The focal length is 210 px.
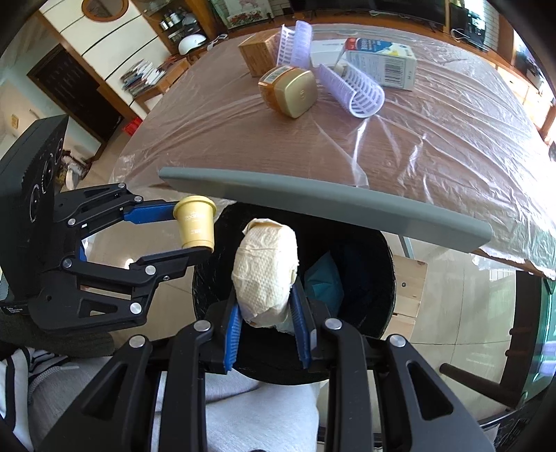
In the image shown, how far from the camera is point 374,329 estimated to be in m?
0.19

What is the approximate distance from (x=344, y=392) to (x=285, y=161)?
165 mm

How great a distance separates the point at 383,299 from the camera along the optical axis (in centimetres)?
19.2

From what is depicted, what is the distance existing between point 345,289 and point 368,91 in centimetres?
26.8

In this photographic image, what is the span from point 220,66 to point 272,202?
0.33m

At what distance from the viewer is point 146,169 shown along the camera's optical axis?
9.54 inches

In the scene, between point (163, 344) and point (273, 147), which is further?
point (273, 147)

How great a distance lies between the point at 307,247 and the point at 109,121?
3498 millimetres

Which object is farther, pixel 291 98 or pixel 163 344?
pixel 291 98

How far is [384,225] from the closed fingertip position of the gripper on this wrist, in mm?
90

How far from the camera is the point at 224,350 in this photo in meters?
0.07

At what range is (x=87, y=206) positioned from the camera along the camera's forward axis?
0.13m

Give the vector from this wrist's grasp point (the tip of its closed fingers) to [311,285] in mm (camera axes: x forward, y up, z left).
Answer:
(181, -40, -65)

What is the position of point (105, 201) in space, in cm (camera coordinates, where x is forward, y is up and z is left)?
(14.7, 2.9, 14.3)

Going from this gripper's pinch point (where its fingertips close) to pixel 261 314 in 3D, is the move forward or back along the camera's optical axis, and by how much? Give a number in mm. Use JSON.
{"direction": "back", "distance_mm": 38}

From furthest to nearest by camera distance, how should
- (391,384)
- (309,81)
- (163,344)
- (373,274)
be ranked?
(373,274) > (309,81) > (163,344) > (391,384)

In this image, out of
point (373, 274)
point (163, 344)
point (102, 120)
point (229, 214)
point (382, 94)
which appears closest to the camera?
point (163, 344)

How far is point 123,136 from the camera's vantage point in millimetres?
2201

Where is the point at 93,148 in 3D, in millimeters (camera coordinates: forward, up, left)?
(2199, 1282, 2602)

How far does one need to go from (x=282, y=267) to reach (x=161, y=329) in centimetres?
126.5

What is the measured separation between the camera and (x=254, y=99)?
0.717ft

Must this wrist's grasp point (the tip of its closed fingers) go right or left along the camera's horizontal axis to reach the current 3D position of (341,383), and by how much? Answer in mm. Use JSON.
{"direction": "right", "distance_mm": 20}

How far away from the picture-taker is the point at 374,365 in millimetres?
62

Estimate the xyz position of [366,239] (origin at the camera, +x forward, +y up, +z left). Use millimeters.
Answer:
(232, -6, -115)

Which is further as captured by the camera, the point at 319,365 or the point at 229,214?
the point at 229,214

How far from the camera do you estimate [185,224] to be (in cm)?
15.0

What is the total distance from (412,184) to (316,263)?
0.23m
